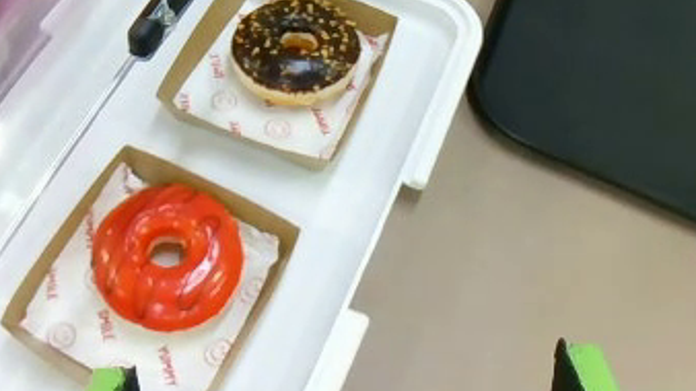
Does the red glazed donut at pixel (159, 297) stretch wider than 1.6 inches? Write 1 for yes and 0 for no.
1
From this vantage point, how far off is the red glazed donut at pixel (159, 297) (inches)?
16.5 inches, roughly.
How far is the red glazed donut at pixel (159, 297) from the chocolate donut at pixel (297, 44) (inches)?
They're about 8.4 inches apart.
